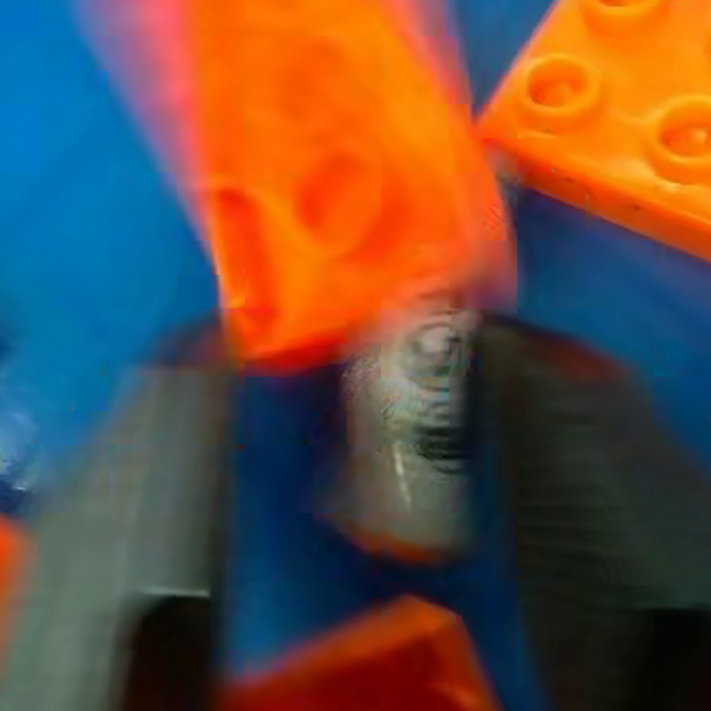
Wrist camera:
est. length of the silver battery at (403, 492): 2.6 cm
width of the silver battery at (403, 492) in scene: 1.2 cm
